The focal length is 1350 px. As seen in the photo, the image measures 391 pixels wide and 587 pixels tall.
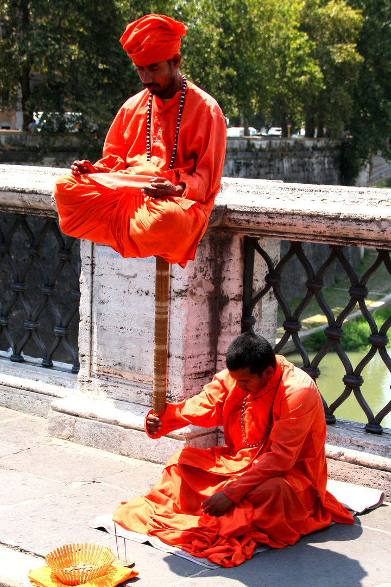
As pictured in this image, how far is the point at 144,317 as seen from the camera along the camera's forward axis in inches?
260

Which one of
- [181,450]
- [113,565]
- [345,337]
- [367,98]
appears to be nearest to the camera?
[113,565]

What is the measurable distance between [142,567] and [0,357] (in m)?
4.13

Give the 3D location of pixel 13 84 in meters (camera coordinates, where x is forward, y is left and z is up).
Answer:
(32.62, 4.38, 5.03)

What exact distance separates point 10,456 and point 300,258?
66.6 inches

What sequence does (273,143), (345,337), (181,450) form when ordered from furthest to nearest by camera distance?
1. (273,143)
2. (345,337)
3. (181,450)

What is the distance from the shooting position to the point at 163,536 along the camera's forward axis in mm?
4988

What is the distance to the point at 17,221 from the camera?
8.18m

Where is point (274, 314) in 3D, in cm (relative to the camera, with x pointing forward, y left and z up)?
(729, -43, -12)

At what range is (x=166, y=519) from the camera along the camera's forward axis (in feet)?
16.9

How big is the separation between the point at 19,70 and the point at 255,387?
2759cm

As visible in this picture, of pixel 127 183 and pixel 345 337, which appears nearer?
pixel 127 183

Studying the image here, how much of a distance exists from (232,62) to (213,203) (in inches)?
1377

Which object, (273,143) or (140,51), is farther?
(273,143)

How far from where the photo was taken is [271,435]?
519 centimetres

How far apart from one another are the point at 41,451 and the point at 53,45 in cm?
2385

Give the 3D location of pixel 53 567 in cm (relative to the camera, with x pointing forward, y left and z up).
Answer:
(436, 46, -88)

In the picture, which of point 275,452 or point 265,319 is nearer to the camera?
point 275,452

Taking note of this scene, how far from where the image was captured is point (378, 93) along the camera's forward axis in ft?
164

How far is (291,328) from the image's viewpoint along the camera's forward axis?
6.59 meters

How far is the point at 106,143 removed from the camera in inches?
215

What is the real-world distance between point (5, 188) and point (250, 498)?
2.98 metres

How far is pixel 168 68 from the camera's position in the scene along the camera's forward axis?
4875 mm
